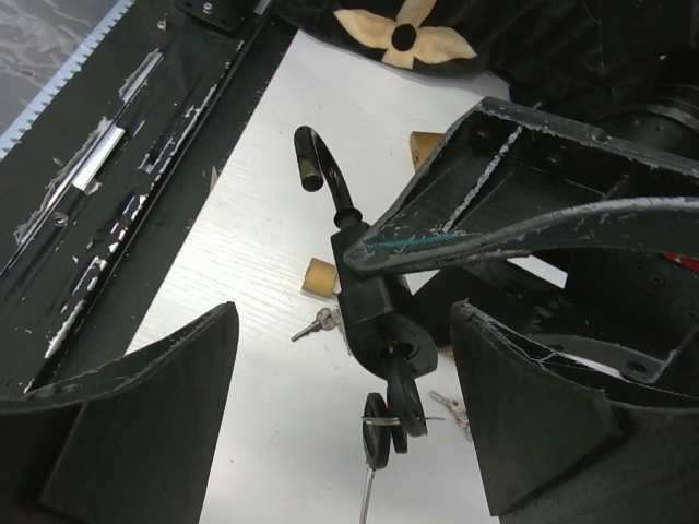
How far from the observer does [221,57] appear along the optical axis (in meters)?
0.444

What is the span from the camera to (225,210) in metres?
0.389

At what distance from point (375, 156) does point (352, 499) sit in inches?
12.73

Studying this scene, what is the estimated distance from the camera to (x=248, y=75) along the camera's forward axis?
45.3 centimetres

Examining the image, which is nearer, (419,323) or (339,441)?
(419,323)

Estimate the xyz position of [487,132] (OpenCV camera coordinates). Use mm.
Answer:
(53, -50, 162)

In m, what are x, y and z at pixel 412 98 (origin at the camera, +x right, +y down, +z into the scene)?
(0.074, -0.193, 0.498)

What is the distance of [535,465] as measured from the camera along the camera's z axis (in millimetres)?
83

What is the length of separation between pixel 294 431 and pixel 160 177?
25.1 centimetres

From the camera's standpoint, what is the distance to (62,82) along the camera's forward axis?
386 millimetres

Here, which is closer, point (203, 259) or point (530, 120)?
point (530, 120)

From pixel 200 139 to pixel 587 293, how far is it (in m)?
0.363

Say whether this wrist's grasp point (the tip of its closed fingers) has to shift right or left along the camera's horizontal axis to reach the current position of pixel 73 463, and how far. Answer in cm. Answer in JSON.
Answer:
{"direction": "left", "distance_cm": 3.7}

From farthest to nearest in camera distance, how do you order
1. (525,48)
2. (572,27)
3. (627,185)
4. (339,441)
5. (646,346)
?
1. (525,48)
2. (572,27)
3. (339,441)
4. (646,346)
5. (627,185)

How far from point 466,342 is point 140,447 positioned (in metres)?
0.091

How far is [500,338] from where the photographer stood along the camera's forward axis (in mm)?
107

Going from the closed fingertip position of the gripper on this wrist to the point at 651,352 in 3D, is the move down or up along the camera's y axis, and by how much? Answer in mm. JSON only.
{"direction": "down", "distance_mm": 18}

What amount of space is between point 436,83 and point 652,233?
1.464ft

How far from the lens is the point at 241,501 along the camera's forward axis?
12.23 inches

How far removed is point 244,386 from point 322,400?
0.065 m

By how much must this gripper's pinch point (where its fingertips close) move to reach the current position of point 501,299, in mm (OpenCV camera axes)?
(71, 0, 43)

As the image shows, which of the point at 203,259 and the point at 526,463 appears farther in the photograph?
the point at 203,259

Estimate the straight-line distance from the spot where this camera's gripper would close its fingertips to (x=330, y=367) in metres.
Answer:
0.225

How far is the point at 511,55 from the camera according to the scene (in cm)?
50.6

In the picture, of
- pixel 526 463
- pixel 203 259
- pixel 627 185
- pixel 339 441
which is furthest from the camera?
pixel 203 259

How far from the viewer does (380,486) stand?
33.9 centimetres

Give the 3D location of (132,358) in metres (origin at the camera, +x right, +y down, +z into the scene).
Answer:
(-0.048, 0.021, 0.095)
